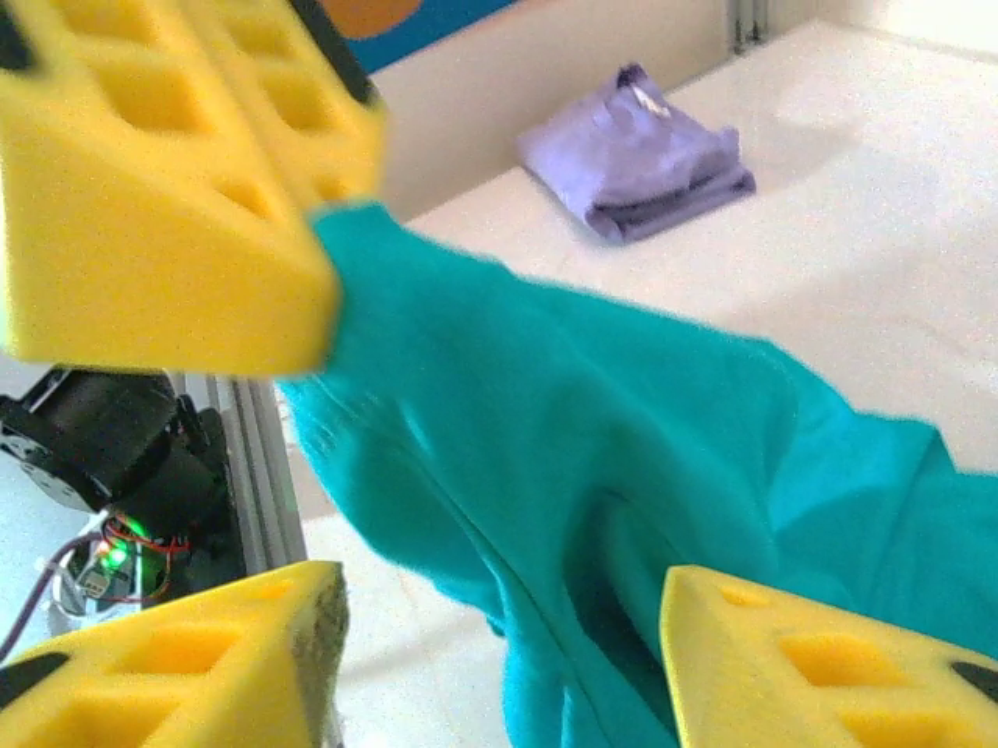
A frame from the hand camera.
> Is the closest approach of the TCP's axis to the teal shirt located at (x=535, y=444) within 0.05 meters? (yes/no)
Yes
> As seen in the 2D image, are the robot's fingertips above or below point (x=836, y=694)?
Above
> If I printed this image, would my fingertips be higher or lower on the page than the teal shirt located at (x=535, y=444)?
Lower
